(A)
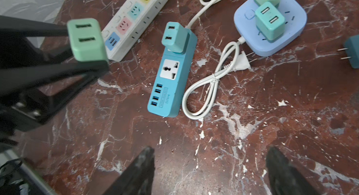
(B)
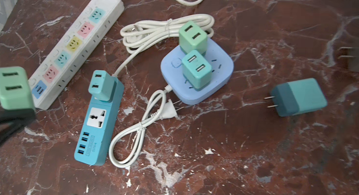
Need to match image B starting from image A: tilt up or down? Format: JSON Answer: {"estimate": "up"}
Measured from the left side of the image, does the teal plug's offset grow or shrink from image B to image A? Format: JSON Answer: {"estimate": "grow"}
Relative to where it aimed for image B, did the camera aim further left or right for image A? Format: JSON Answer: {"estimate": "left"}
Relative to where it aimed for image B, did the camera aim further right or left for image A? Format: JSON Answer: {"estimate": "left"}
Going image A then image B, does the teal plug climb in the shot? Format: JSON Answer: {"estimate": "no"}
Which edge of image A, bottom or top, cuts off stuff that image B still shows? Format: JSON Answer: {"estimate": "top"}
